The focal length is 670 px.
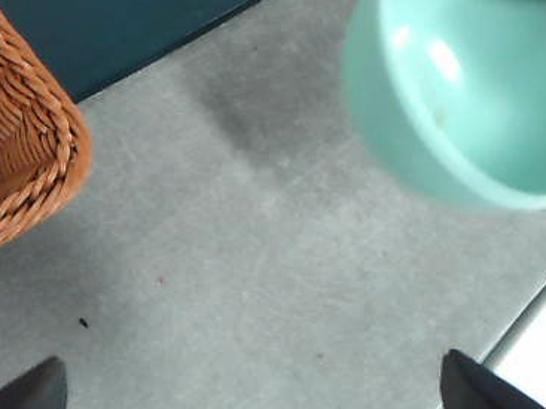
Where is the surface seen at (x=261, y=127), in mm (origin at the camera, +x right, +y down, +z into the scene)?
(-7, -45, 396)

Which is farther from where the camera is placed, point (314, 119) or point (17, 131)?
point (314, 119)

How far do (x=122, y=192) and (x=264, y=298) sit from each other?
0.09 metres

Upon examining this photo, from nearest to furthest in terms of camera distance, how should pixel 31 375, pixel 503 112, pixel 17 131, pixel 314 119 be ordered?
pixel 31 375
pixel 17 131
pixel 503 112
pixel 314 119

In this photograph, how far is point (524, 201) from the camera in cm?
26.8

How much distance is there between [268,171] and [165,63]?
87mm

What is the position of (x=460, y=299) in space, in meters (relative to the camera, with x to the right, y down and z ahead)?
(0.110, 0.056, 0.398)

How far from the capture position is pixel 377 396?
1.170 feet

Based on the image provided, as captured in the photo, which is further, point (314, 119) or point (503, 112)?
point (314, 119)

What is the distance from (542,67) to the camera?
0.33 meters

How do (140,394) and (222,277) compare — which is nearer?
(140,394)

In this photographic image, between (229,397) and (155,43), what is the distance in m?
0.20

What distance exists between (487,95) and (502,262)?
12.2cm

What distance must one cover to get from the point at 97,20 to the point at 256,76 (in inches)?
3.82

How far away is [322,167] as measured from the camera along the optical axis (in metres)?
0.40

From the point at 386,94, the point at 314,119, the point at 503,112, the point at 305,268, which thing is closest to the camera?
the point at 386,94

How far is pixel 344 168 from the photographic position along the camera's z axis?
1.330ft

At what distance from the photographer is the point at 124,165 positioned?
356mm

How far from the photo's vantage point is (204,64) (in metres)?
0.40

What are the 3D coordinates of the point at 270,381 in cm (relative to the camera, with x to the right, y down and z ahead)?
(-0.2, 8.9, 33.9)

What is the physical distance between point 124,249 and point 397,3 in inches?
7.08

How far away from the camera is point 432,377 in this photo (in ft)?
1.22

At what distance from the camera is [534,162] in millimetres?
316
